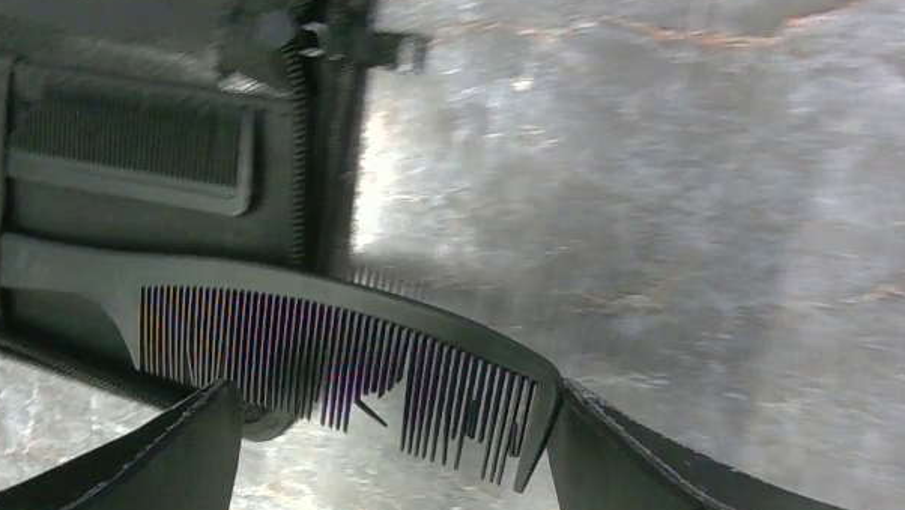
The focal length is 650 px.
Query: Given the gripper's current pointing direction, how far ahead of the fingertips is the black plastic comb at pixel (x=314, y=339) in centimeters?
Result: about 2cm
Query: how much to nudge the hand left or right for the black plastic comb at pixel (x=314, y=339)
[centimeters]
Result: left 2cm
